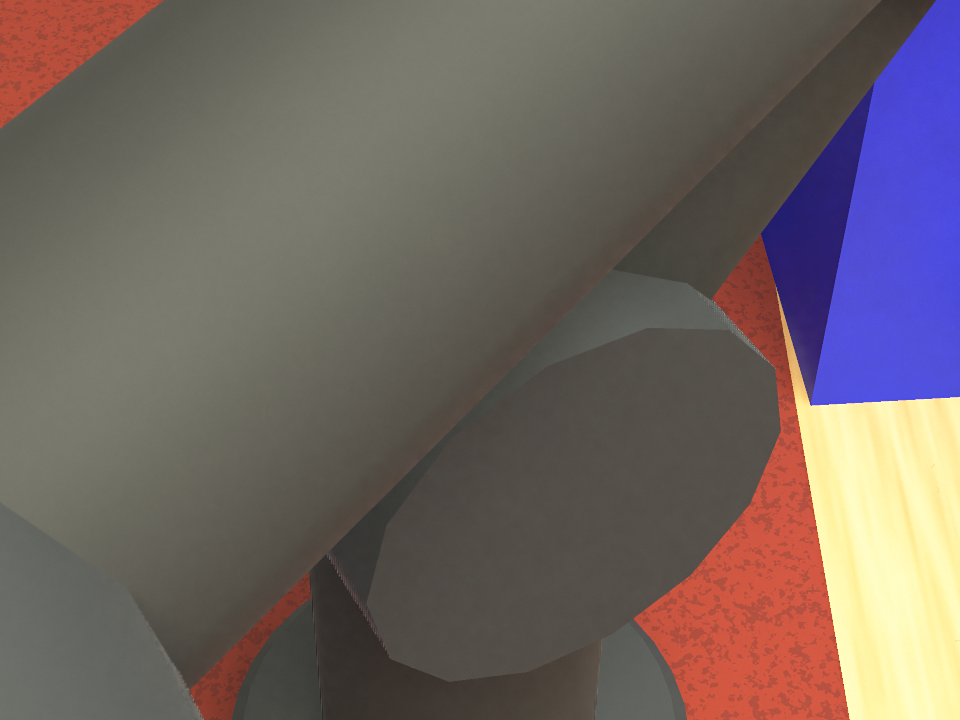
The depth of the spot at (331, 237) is 23.2cm.
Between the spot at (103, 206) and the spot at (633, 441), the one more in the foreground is the spot at (103, 206).
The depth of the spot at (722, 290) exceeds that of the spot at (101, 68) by 42.5cm.
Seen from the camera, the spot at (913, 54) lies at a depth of 52.9cm.
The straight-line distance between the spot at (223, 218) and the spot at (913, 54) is 34.6cm.
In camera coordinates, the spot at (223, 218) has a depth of 22.8cm.
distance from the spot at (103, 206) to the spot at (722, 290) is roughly 46.6cm
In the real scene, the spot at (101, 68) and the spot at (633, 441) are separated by 14.9cm, point to point.
